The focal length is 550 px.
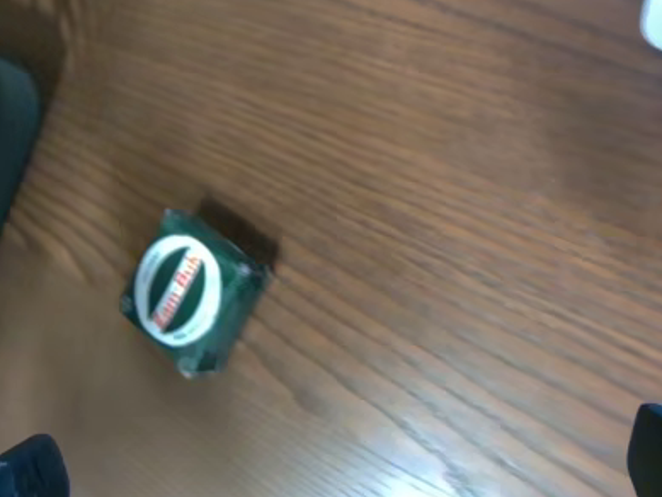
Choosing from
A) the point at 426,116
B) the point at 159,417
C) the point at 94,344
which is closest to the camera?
the point at 426,116

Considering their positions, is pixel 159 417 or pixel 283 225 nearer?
pixel 283 225

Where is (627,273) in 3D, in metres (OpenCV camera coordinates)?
(0.117, 0.010, 0.216)

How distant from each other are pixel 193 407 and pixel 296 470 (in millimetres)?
69

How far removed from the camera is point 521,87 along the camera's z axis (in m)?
0.241

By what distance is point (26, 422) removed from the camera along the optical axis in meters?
0.349

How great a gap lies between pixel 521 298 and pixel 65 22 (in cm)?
33.8

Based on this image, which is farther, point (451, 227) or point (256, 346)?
point (256, 346)

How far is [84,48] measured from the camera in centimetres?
35.9

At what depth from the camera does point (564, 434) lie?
0.719 feet

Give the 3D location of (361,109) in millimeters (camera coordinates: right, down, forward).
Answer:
(15, -67, 272)

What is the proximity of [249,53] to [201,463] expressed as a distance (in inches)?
8.76

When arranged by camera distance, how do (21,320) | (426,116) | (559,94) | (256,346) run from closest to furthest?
(559,94) → (426,116) → (256,346) → (21,320)

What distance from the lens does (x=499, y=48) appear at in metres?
0.246

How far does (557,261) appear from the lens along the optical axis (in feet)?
0.745

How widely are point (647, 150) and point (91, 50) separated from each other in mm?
323

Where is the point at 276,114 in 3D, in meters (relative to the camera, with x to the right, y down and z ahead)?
(-0.028, -0.070, 0.292)

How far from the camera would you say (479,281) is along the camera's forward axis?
0.240m

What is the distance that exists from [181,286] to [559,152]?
0.186 m

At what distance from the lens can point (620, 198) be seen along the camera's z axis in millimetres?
220

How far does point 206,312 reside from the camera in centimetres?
26.8

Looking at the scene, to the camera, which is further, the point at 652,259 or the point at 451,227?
the point at 451,227

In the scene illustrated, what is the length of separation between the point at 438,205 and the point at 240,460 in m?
0.163
